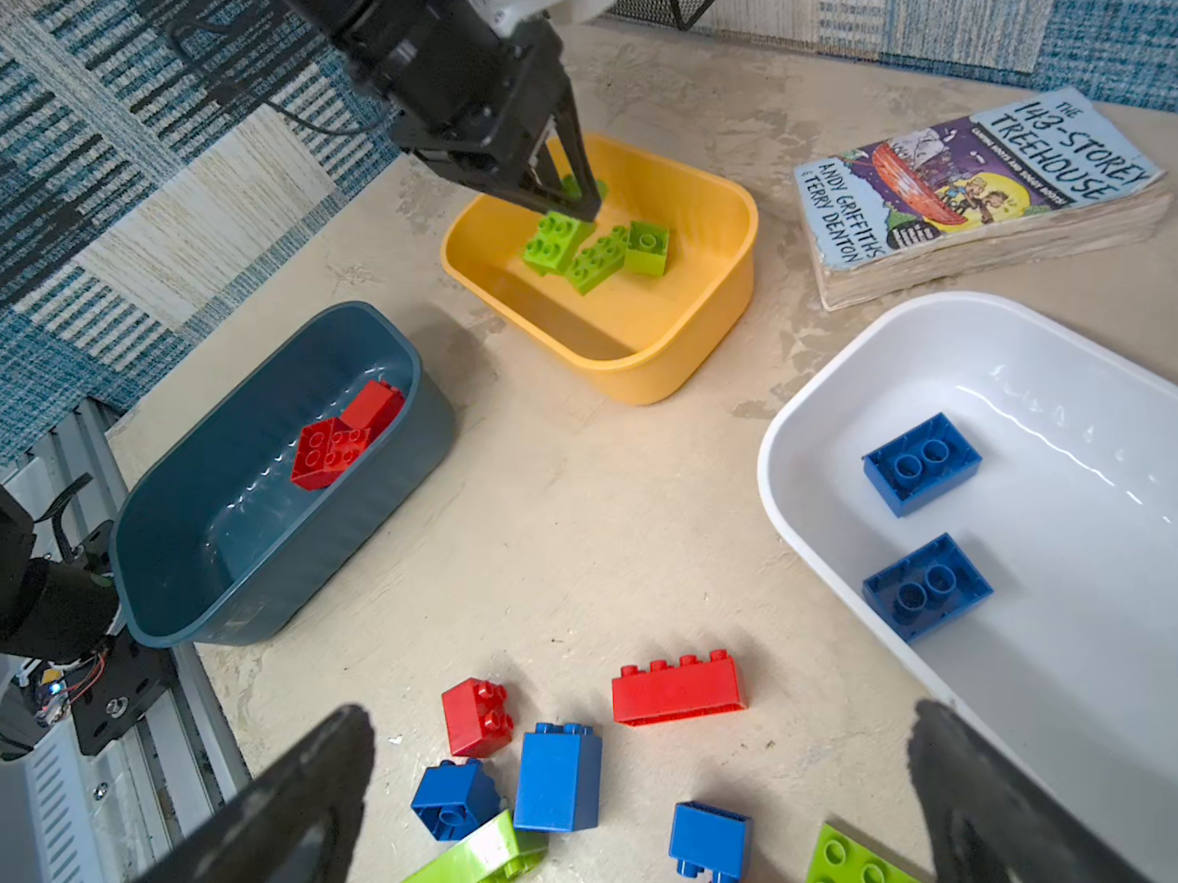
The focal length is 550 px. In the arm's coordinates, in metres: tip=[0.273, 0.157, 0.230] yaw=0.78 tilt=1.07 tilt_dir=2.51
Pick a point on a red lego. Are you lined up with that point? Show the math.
Red lego: at (664, 693)
Where the gripper would land, going straight down: (767, 799)
Offset right in the picture ≈ -0.043 m
Offset up in the picture ≈ 0.041 m
Picture right, in the arm's axes = (cos(yaw), sin(yaw)) = (cos(0.78), sin(0.78)) = (0.711, 0.703)
Picture up, in the arm's axes = (-sin(yaw), cos(yaw)) = (-0.703, 0.711)
Move = offset right · picture right + offset up · picture up = -0.043 · (0.711, 0.703) + 0.041 · (-0.703, 0.711) = (-0.059, -0.001) m
New position = tip + move = (0.273, 0.157) + (-0.059, -0.001) = (0.214, 0.156) m
Distance to move = √((-0.059)² + (-0.001)²) = 0.059 m
Lined up (within 0.02 m)? 0.059 ≥ 0.02, so no
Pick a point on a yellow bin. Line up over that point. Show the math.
Yellow bin: at (582, 327)
Where the gripper would land, going straight down: (767, 799)
Offset right in the picture ≈ -0.114 m
Offset up in the picture ≈ 0.310 m
Picture right, in the arm's axes = (cos(yaw), sin(yaw)) = (cos(0.78), sin(0.78)) = (0.711, 0.703)
Picture up, in the arm's axes = (-sin(yaw), cos(yaw)) = (-0.703, 0.711)
Move = offset right · picture right + offset up · picture up = -0.114 · (0.711, 0.703) + 0.310 · (-0.703, 0.711) = (-0.299, 0.140) m
New position = tip + move = (0.273, 0.157) + (-0.299, 0.140) = (-0.026, 0.297) m
Distance to move = √((-0.299)² + 0.140²) = 0.330 m
Lined up to begin with (within 0.02 m)? 0.330 ≥ 0.02, so no
